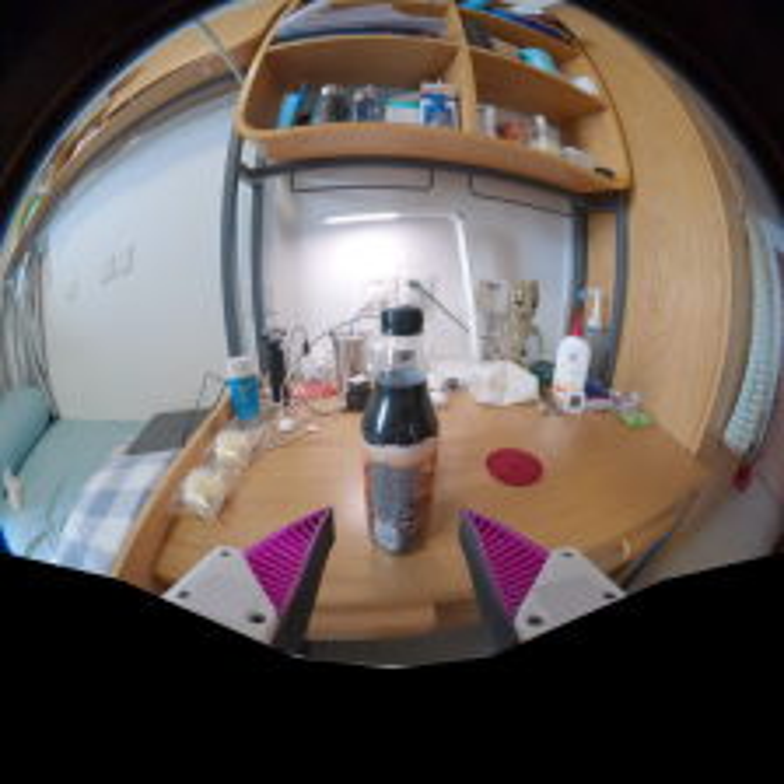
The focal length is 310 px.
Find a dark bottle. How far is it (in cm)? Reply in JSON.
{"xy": [397, 421], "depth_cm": 22.7}
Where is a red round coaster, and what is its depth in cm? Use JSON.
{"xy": [509, 467], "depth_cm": 41.8}
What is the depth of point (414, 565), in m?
0.28
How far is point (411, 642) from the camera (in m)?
0.73
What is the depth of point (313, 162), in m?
0.47
